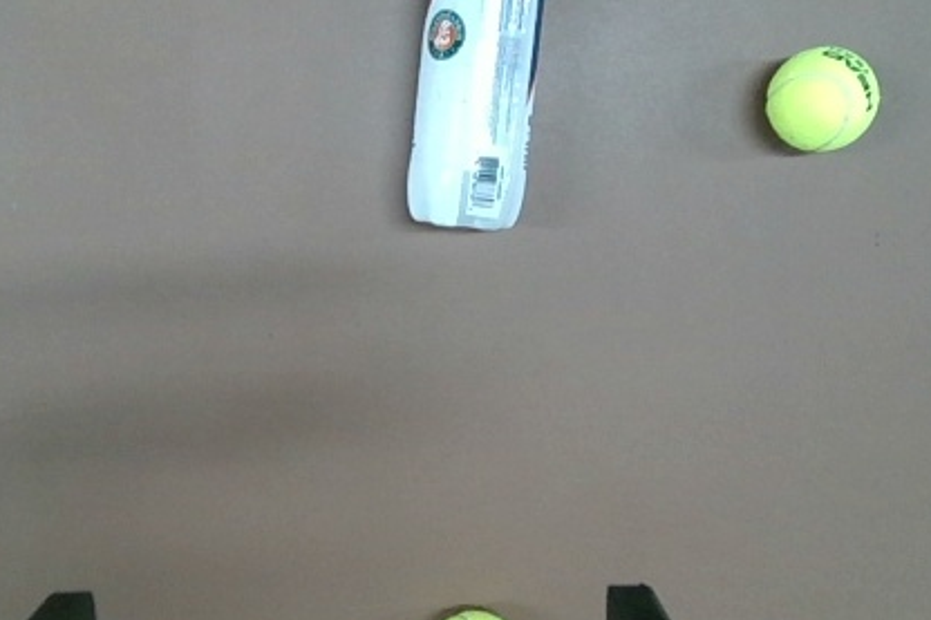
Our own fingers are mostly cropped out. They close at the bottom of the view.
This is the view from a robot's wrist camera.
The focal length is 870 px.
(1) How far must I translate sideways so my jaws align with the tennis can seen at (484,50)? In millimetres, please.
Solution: It's 59 millimetres right.
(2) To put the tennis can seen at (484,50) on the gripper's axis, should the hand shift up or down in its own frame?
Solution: Shift up.
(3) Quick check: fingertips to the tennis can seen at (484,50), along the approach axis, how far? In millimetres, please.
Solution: 376 millimetres from the fingertips.
